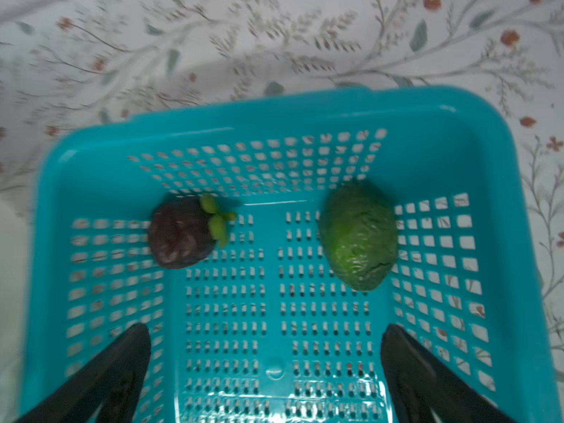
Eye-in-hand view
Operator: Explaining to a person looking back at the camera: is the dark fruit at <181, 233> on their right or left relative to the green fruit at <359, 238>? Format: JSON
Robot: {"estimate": "right"}
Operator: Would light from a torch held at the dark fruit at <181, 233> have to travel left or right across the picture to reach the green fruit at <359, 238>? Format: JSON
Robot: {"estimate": "right"}
